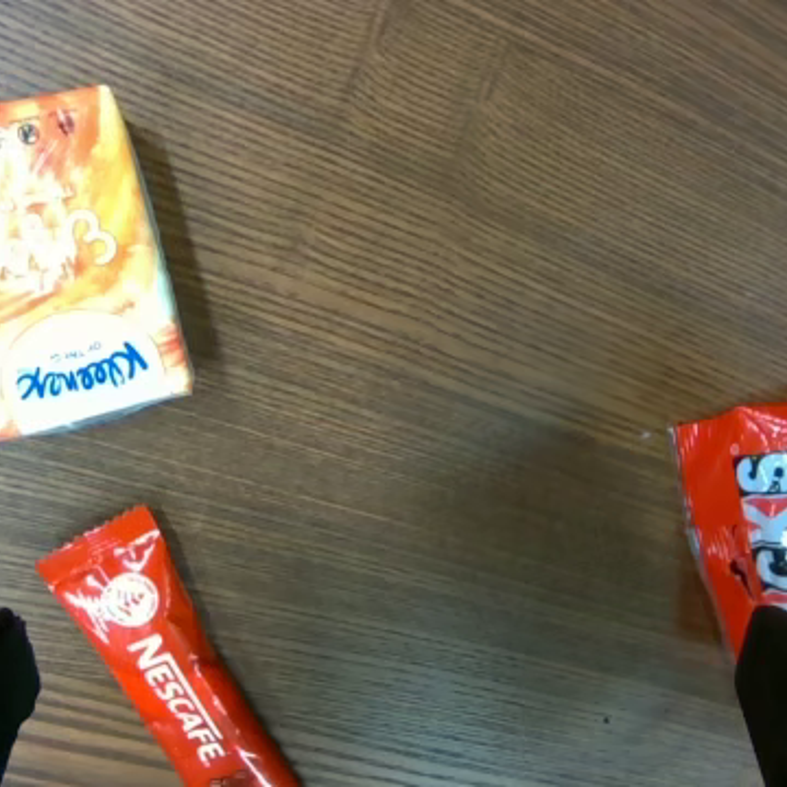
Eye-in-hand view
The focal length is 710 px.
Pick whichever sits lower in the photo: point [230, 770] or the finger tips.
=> Point [230, 770].
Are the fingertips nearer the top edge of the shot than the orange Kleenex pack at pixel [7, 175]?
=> No.
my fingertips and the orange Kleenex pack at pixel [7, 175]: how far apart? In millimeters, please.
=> 132 mm.
